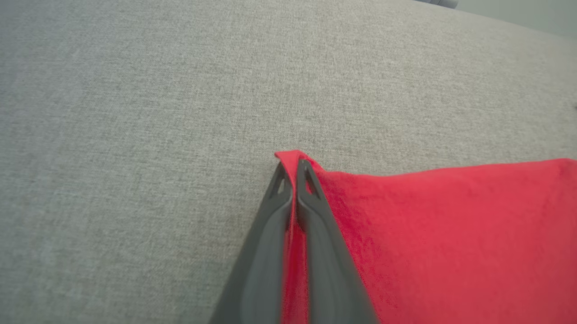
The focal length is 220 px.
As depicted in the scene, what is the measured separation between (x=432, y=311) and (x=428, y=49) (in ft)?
0.59

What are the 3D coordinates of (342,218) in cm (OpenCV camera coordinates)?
(2.6, 3.1, 10.6)

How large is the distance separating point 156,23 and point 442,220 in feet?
0.74

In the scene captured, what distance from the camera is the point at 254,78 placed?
0.460ft

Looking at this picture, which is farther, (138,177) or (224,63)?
(224,63)

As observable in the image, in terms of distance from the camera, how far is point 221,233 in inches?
3.92

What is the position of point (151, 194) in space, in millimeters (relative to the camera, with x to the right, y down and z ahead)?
(-66, 19, 104)

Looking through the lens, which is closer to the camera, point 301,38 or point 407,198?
point 407,198

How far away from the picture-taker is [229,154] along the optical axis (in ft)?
0.38

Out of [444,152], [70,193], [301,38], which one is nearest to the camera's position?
[70,193]

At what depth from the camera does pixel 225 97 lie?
5.19 inches

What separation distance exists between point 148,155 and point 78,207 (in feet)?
0.13

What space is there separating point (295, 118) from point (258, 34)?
0.259 ft

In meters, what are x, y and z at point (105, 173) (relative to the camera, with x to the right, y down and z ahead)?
(-0.092, 0.010, 0.107)

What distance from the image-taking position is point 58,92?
0.413 feet

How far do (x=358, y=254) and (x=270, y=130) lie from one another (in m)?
0.08

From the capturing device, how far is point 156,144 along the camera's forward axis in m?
0.12

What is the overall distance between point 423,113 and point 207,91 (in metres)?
0.14

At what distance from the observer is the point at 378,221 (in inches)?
4.23

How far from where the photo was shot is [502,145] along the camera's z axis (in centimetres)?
13.5

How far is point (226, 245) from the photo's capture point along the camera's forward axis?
9.8cm

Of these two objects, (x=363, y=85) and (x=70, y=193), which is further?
(x=363, y=85)

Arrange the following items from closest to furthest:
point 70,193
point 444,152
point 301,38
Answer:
point 70,193 < point 444,152 < point 301,38
